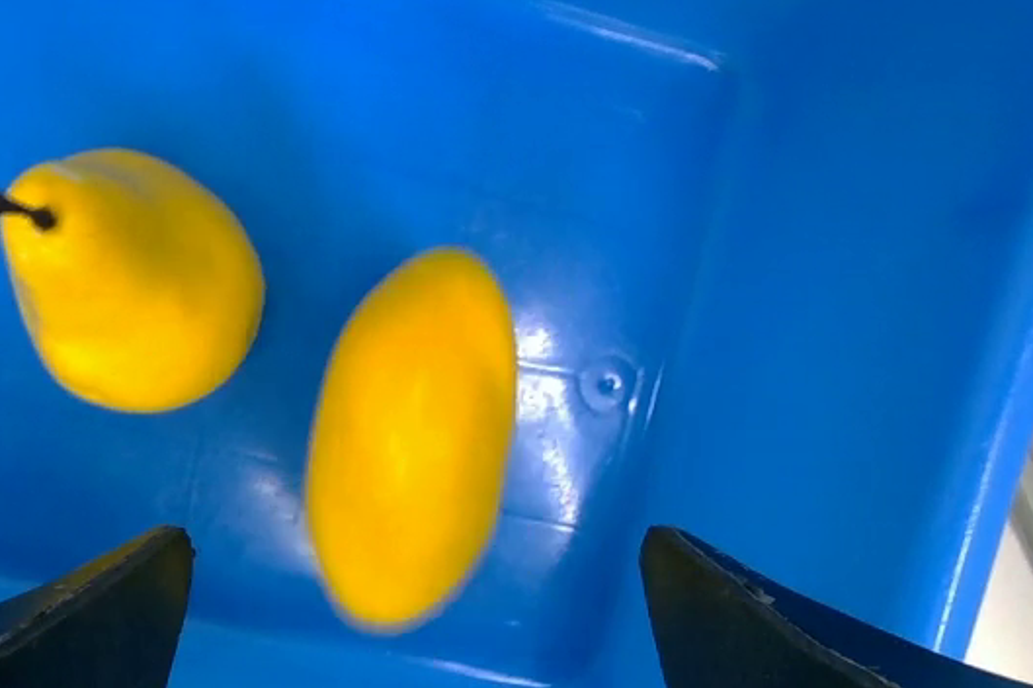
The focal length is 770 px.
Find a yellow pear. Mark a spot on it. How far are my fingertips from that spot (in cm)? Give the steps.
Where the fingertips would meet: at (414, 540), depth ≈ 14.9 cm
Yellow pear: at (131, 264), depth ≈ 19.6 cm
Ahead = object depth − fingertip depth = 19.6 − 14.9 = 4.7 cm
Right of the fingertips ≈ -7.4 cm
Down from the fingertips ≈ -6.4 cm
Total distance = √(ahead² + right² + down²) = √(4.7² + (-7.4)² + (-6.4)²) = 10.9 cm
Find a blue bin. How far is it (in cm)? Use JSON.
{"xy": [752, 190], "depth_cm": 25.6}
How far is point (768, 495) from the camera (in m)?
0.218
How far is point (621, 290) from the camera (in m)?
0.276
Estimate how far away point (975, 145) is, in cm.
17.4
